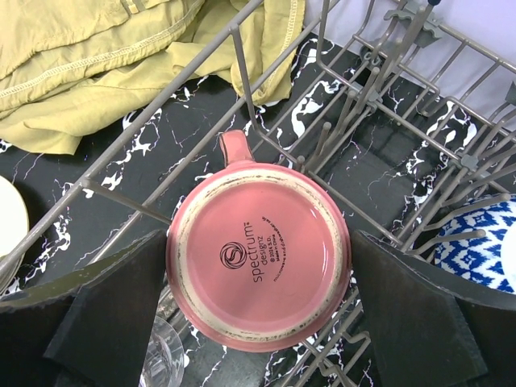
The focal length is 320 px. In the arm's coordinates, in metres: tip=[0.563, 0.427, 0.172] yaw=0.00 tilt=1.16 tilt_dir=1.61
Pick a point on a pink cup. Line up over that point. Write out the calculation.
Pink cup: at (259, 251)
Going straight down, the gripper lands at: (257, 238)
Offset right in the image: about 0.001 m
Offset up in the image: about -0.008 m
Image right, in the arm's axes = (cos(yaw), sin(yaw)) = (cos(0.00), sin(0.00)) = (1.000, 0.000)
Image up, in the arm's axes = (-sin(yaw), cos(yaw)) = (0.000, 1.000)
Move = offset right * image right + offset up * image up = 0.001 * (1.000, 0.000) + (-0.008) * (0.000, 1.000) = (0.001, -0.008) m
Goal = tip + move = (0.563, 0.427) + (0.001, -0.008) = (0.564, 0.419) m
Distance to move = sqrt(0.001^2 + (-0.008)^2) = 0.008 m
Lined up before moving (within 0.02 m)? 0.008 < 0.02, so yes
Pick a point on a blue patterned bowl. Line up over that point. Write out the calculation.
Blue patterned bowl: at (484, 261)
Going straight down, the gripper lands at: (257, 238)
Offset right in the image: about 0.143 m
Offset up in the image: about -0.007 m
Image right, in the arm's axes = (cos(yaw), sin(yaw)) = (cos(0.00), sin(0.00)) = (1.000, 0.000)
Image up, in the arm's axes = (-sin(yaw), cos(yaw)) = (0.000, 1.000)
Move = offset right * image right + offset up * image up = 0.143 * (1.000, 0.000) + (-0.007) * (0.000, 1.000) = (0.143, -0.007) m
Goal = tip + move = (0.563, 0.427) + (0.143, -0.007) = (0.706, 0.420) m
Distance to move = sqrt(0.143^2 + (-0.007)^2) = 0.143 m
Lined up before moving (within 0.02 m)? 0.143 >= 0.02, so no
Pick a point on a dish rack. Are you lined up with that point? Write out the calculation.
Dish rack: at (468, 171)
Going straight down, the gripper lands at: (257, 238)
Offset right in the image: about 0.164 m
Offset up in the image: about 0.068 m
Image right, in the arm's axes = (cos(yaw), sin(yaw)) = (cos(0.00), sin(0.00)) = (1.000, 0.000)
Image up, in the arm's axes = (-sin(yaw), cos(yaw)) = (0.000, 1.000)
Move = offset right * image right + offset up * image up = 0.164 * (1.000, 0.000) + 0.068 * (0.000, 1.000) = (0.164, 0.068) m
Goal = tip + move = (0.563, 0.427) + (0.164, 0.068) = (0.727, 0.495) m
Distance to move = sqrt(0.164^2 + 0.068^2) = 0.178 m
Lined up (within 0.02 m)? 0.178 >= 0.02, so no
